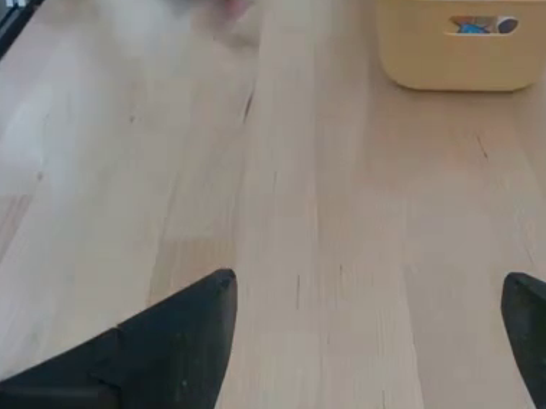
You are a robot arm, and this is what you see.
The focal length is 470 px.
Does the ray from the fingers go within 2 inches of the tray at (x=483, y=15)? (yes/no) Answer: no
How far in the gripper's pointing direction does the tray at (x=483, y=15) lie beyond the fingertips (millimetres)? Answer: Around 230 millimetres forward.
